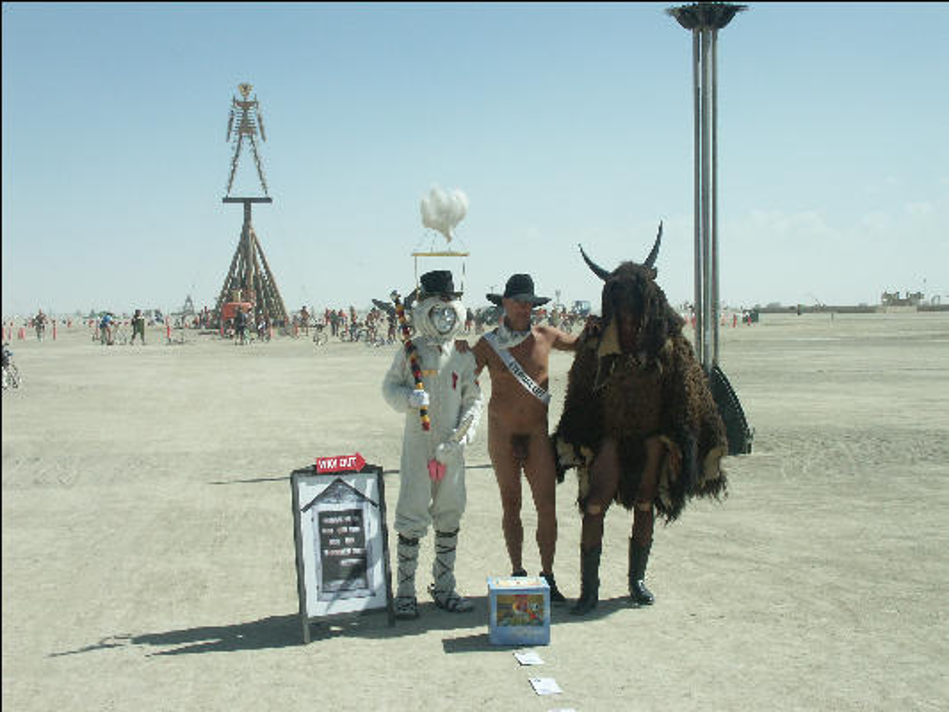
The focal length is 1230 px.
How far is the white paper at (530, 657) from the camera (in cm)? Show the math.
Opposite edges: (514, 658), (542, 658)
True span ≈ 13.0 cm
Span in pixels = 542 - 514 = 28 px
Distance from the camera = focal length × true span / span in pixels = 1230 × 13.0 / 28 = 571.1 cm
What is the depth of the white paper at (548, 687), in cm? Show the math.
Opposite edges: (530, 686), (560, 686)
True span ≈ 12.9 cm
Span in pixels = 560 - 530 = 30 px
Distance from the camera = focal length × true span / span in pixels = 1230 × 12.9 / 30 = 528.9 cm
